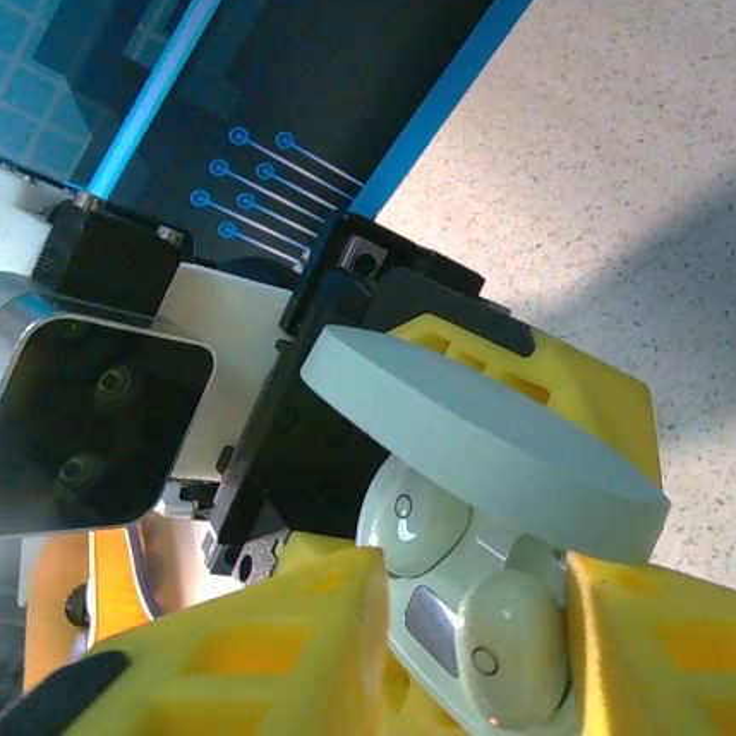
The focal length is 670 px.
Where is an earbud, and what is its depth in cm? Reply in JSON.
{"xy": [512, 651], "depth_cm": 8.7}
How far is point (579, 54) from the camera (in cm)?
52.0
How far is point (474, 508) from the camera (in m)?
0.110
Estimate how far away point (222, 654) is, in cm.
7.1
